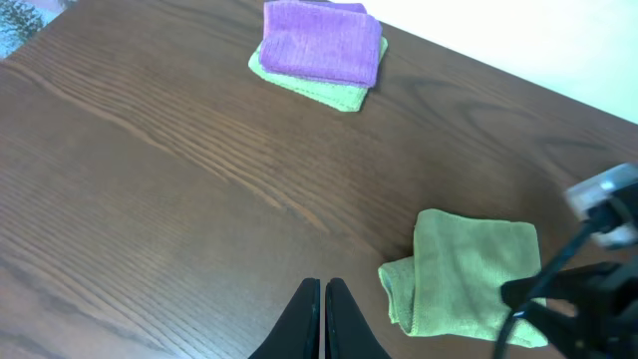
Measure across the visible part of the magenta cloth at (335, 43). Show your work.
True size ~ 15.2 cm
Edge pixels: (264, 34), (378, 50)
Size in the image = sqrt((378 - 264)**2 + (50 - 34)**2) = 115 px
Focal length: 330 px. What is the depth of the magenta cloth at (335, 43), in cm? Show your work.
Distance = focal length * true size / size in the image = 330 * 15.2 / 115 = 43.6 cm
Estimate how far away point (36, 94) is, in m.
0.432
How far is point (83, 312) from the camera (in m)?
0.329
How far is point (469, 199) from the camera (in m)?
0.404
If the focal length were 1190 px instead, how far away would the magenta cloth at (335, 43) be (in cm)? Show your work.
Distance = focal length * true size / size in the image = 1190 * 15.2 / 115 = 157.3 cm
